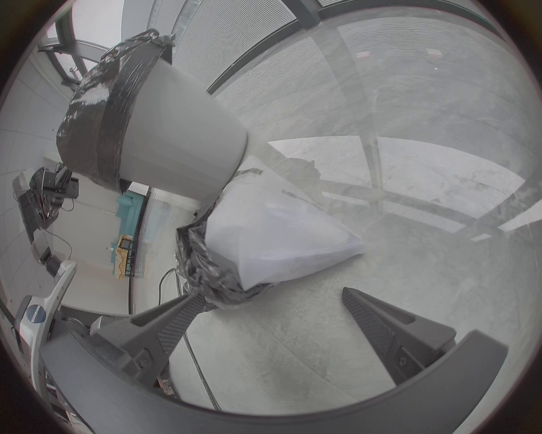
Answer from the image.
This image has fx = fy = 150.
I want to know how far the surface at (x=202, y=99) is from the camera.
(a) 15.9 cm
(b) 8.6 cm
a
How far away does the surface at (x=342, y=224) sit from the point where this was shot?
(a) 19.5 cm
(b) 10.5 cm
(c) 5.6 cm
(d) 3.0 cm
b
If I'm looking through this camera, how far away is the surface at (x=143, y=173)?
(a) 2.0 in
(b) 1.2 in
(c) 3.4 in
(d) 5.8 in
d
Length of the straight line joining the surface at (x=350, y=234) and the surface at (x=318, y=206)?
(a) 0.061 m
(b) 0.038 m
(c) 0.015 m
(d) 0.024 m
b
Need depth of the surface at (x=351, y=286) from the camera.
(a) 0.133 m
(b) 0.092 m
b
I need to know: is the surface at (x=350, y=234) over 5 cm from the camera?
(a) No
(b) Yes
b
